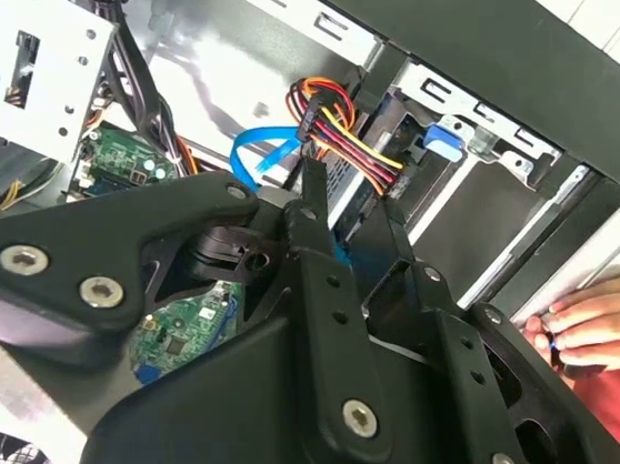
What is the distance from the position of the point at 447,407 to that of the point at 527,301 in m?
0.16

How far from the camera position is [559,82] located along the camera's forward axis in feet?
0.54

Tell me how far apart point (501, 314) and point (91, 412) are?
0.345 feet

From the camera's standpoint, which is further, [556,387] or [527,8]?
[527,8]

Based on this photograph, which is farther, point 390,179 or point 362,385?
point 390,179

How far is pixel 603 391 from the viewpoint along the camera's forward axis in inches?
23.12

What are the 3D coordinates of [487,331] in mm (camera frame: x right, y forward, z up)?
(47, 116, -26)

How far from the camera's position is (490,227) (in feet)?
0.82

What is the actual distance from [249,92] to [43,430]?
11.72 inches

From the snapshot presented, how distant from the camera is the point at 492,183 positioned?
0.27 metres

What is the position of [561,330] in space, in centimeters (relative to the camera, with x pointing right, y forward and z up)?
(25.9, 44.6, -10.1)

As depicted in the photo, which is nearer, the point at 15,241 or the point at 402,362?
the point at 15,241

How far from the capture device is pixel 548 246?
0.20 metres

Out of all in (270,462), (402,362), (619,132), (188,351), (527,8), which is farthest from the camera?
(188,351)

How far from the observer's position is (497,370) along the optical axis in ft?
0.36

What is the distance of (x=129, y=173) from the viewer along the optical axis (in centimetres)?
34.0

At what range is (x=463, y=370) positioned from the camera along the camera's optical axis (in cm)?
8.6

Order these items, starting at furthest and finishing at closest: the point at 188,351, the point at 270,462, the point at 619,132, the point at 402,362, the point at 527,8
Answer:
1. the point at 188,351
2. the point at 619,132
3. the point at 527,8
4. the point at 402,362
5. the point at 270,462

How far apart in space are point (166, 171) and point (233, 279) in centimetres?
24.9

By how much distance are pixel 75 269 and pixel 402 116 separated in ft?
0.53

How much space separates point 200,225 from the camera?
0.10 metres

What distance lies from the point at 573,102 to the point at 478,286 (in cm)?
9.6

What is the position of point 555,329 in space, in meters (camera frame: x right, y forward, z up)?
(0.255, 0.452, -0.101)
